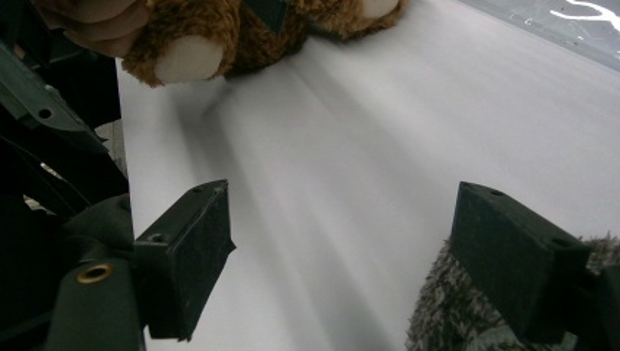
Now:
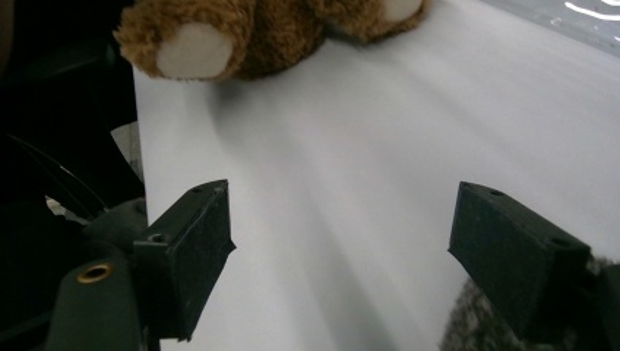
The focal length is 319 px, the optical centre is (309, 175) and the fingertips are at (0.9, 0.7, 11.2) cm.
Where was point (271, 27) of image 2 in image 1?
[253, 24]
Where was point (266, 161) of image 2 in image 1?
[253, 158]
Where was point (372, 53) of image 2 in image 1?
[352, 50]
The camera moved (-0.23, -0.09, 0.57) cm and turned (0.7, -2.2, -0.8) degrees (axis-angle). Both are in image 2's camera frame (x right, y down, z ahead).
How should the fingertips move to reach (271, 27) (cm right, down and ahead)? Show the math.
Match in image 1: (253, 24)
Lens distortion: small
Without the rotation = (253, 24) rotated by (-0.7, 2.2, 0.8) degrees = (268, 29)
Shift in x = 268 - 271 = -3 px, too small to triangulate
Depth by eye ≈ 25.4 cm
Right of the camera = (x - centre x) × depth / focal length = (271 - 309) × 25.4 / 319 = -3.0 cm
Down from the camera = (y - centre y) × depth / focal length = (27 - 175) × 25.4 / 319 = -11.8 cm
Offset = (right, down, depth) - fingertips = (-3.0, -11.8, 25.4) - (0.9, 0.7, 11.2) = (-3.9, -12.5, 14.2) cm
If I closed now, would that point be between the fingertips? no
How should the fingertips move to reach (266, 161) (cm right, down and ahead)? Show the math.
Match in image 1: (253, 158)
Lens distortion: small
Without the rotation = (253, 158) rotated by (-0.7, 2.2, 0.8) degrees = (266, 161)
Shift in x = 266 - 266 = 0 px, too small to triangulate
Depth by eye ≈ 21.6 cm
Right of the camera = (x - centre x) × depth / focal length = (266 - 309) × 21.6 / 319 = -2.9 cm
Down from the camera = (y - centre y) × depth / focal length = (161 - 175) × 21.6 / 319 = -0.9 cm
Offset = (right, down, depth) - fingertips = (-2.9, -0.9, 21.6) - (0.9, 0.7, 11.2) = (-3.8, -1.6, 10.4) cm
If I closed now, would that point be between the fingertips? no
